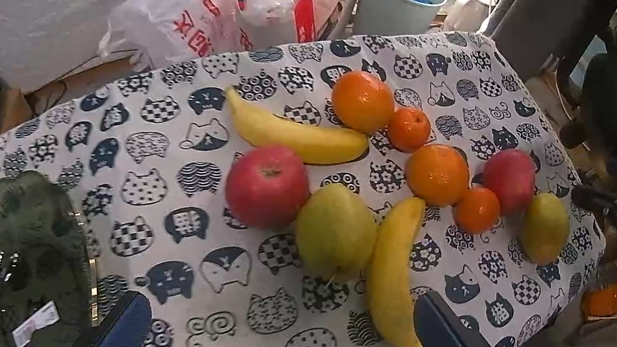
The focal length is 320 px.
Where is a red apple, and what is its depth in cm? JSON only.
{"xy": [265, 191], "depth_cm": 23.8}
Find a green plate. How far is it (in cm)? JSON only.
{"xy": [20, 255], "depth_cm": 26.0}
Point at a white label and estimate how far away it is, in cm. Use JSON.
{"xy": [46, 316], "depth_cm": 23.4}
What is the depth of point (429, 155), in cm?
28.2
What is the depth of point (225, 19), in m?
0.70
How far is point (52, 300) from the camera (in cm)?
24.1
